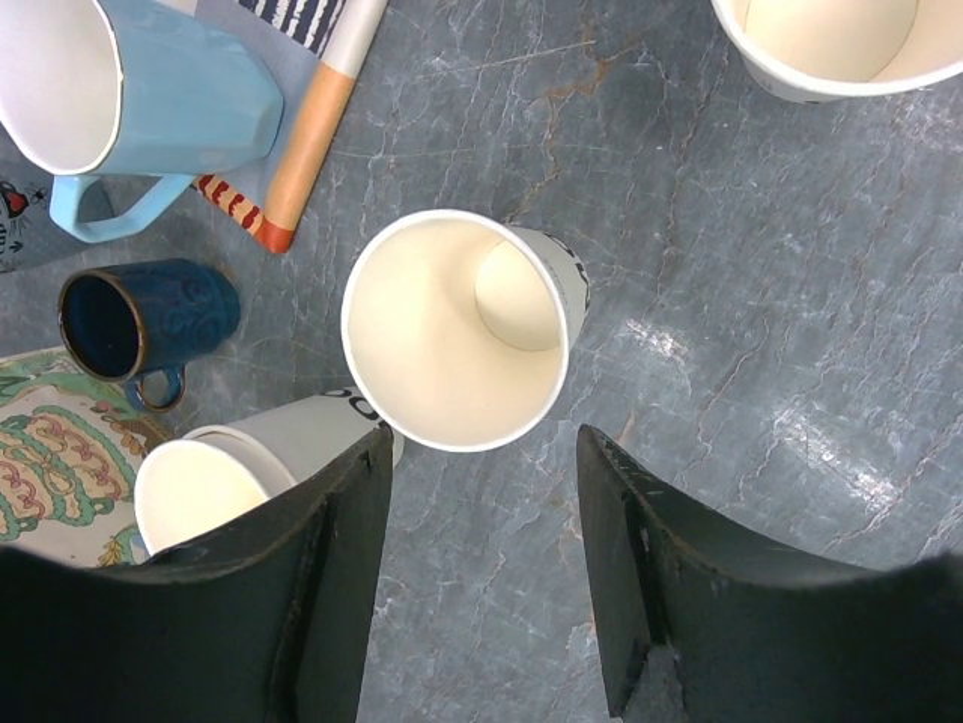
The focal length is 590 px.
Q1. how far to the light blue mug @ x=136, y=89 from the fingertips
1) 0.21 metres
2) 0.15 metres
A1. 1

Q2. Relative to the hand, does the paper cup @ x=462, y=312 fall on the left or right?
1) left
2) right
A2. 1

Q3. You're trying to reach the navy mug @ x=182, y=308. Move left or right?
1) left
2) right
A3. 1

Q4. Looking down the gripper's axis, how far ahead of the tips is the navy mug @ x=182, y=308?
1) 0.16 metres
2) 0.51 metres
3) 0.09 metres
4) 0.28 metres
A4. 1

